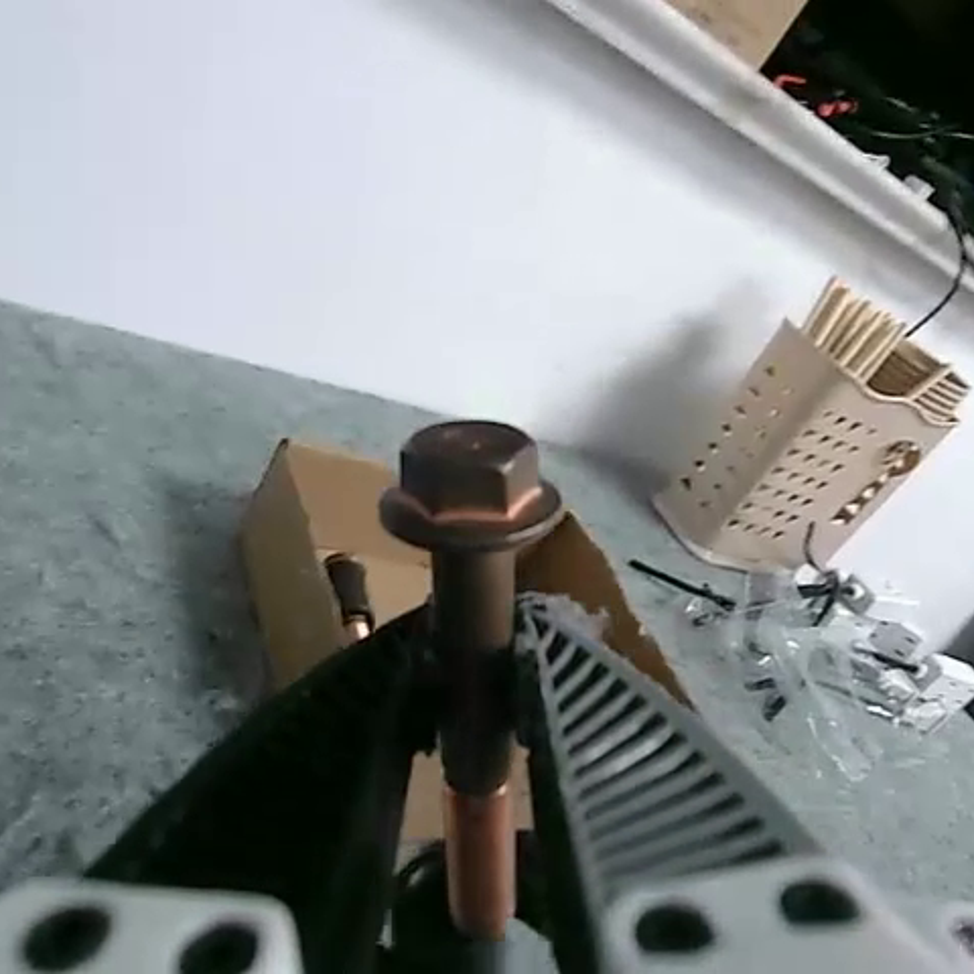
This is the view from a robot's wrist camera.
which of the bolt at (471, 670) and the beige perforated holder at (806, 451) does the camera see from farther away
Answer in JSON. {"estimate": "beige perforated holder"}
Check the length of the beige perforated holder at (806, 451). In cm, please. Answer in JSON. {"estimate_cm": 19.3}
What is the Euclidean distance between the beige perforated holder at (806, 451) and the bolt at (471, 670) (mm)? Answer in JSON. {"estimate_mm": 475}
